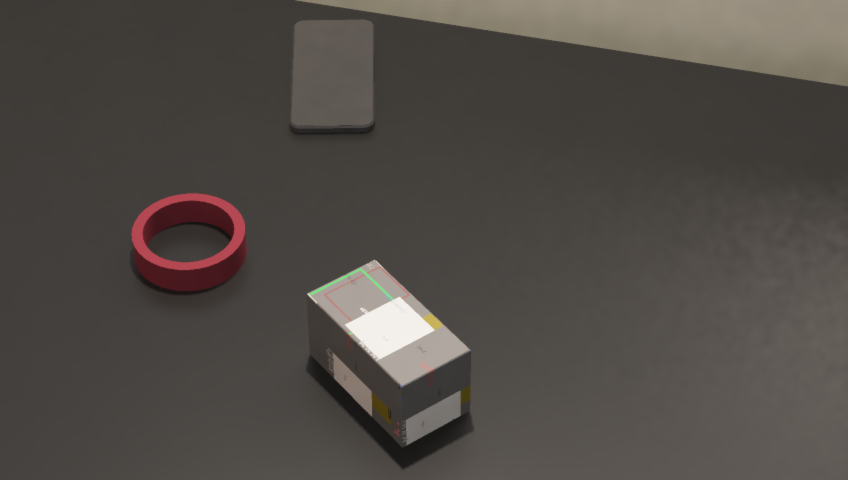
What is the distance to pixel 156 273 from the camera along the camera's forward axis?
1907mm

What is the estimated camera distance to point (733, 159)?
2.03 metres

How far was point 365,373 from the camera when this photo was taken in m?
1.78

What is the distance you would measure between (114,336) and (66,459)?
5.30 inches

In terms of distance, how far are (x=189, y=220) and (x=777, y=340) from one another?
50.3 cm

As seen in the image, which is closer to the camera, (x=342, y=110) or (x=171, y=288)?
(x=171, y=288)

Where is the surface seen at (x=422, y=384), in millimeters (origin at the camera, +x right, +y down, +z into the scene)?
(-1, 109, 1752)

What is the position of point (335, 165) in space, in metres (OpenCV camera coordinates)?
(-0.077, -0.065, 2.027)

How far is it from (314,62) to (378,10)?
0.19m

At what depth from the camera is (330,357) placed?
5.989ft

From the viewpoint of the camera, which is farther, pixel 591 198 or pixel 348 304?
pixel 591 198

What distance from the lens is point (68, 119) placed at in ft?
6.81

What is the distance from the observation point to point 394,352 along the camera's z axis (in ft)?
5.79

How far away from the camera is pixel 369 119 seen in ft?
6.76

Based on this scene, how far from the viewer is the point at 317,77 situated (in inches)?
82.85

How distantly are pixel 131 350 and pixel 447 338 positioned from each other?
26.7cm

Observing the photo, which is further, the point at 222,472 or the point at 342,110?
the point at 342,110
